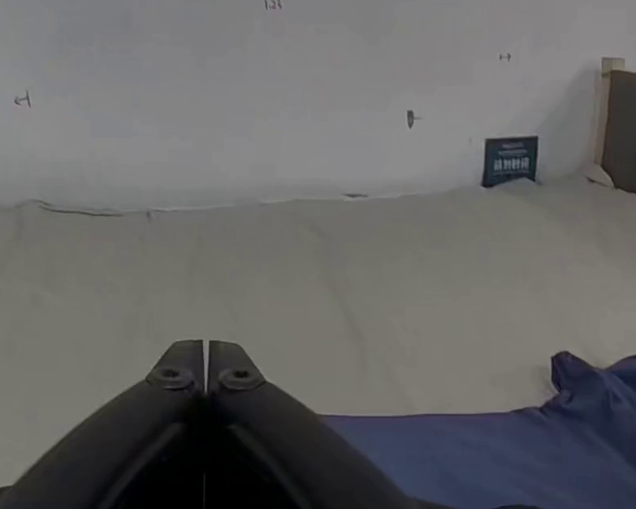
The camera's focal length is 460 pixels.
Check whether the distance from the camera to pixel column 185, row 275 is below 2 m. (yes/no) yes
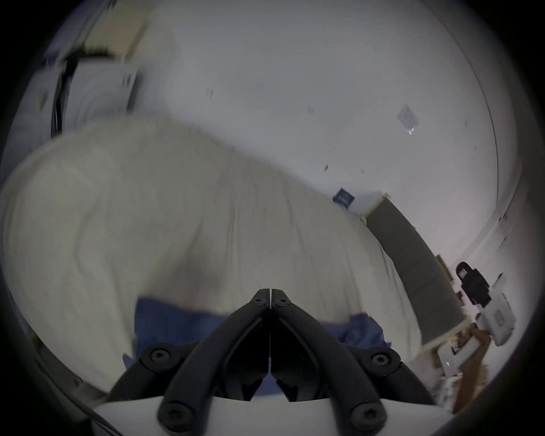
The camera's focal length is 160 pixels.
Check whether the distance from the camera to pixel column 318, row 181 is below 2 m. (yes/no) yes
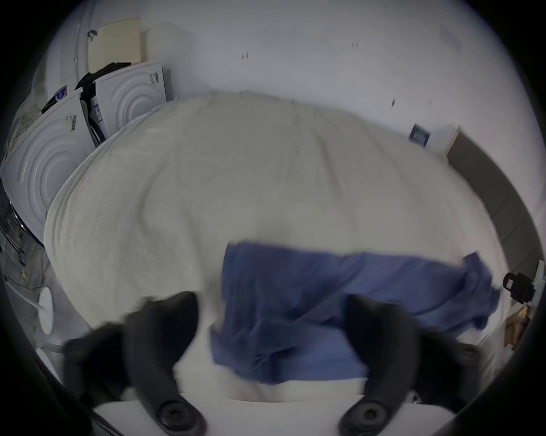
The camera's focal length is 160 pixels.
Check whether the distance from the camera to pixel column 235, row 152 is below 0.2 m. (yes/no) no
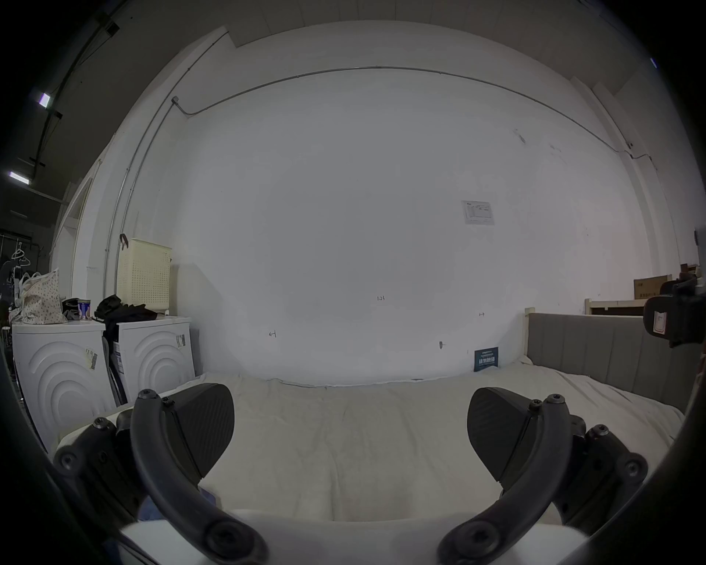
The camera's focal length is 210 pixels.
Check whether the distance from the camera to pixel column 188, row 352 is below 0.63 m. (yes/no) no
